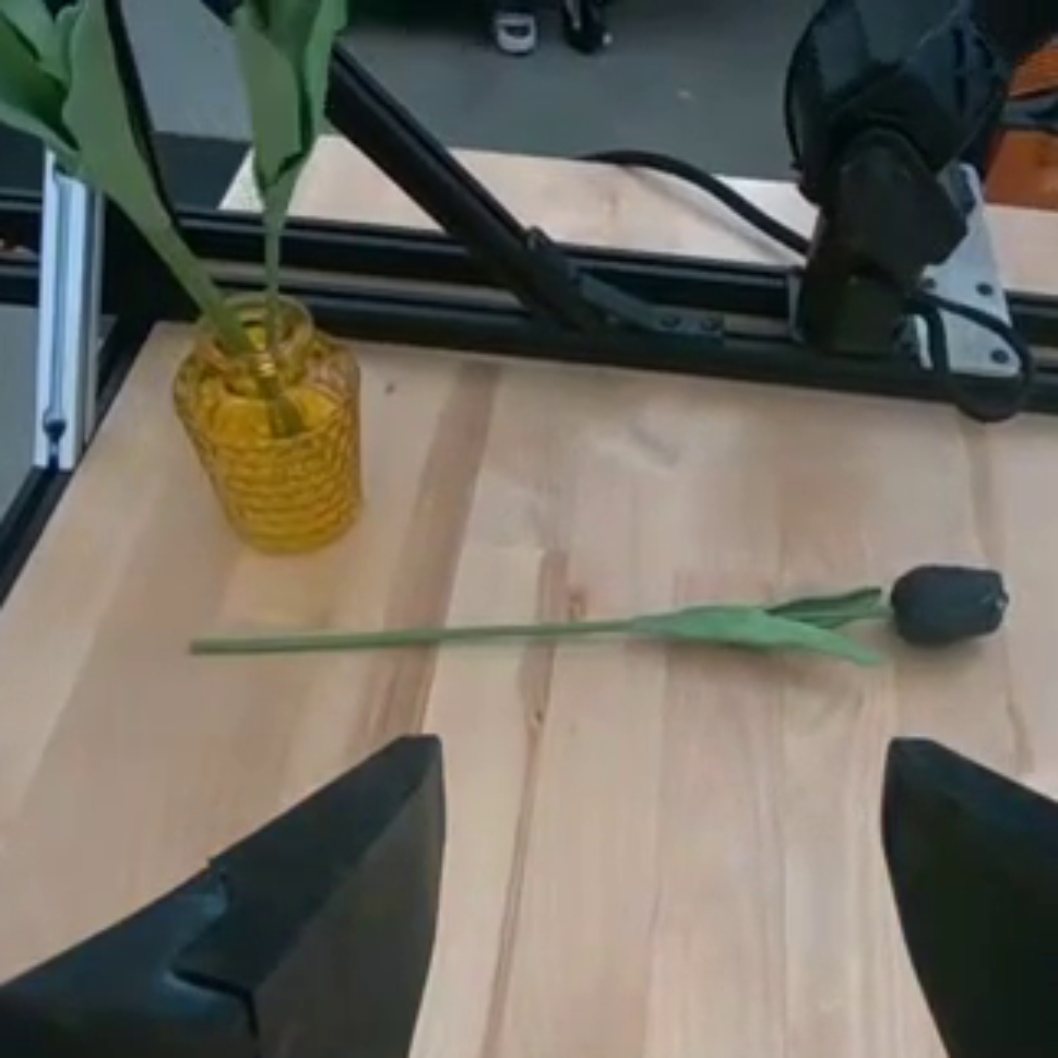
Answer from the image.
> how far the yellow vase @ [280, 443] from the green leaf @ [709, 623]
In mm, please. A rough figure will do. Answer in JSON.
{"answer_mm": 186}
